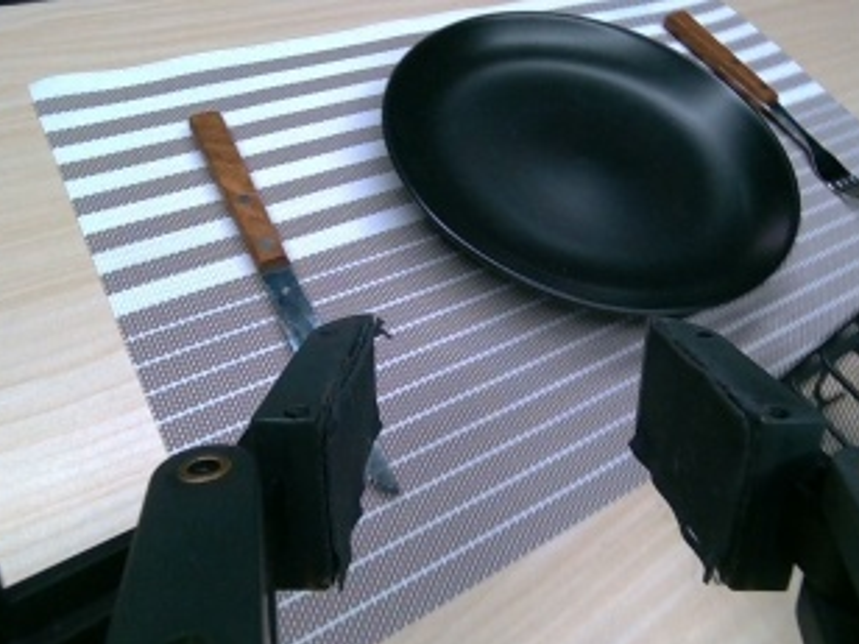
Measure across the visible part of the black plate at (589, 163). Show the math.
True span ≈ 20.7 cm
Edges: (390, 79), (789, 245)
Span in the image = √((789 - 390)² + (245 - 79)²) = 432 px
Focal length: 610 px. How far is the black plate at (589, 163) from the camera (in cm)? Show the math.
Depth = focal length × true span / span in the image = 610 × 20.7 / 432 = 29.2 cm
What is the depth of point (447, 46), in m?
0.323
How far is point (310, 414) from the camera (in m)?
0.075
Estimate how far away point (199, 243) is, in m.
0.260
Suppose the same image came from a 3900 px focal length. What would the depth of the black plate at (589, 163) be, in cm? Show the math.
Depth = focal length × true span / span in the image = 3900 × 20.7 / 432 = 186.9 cm
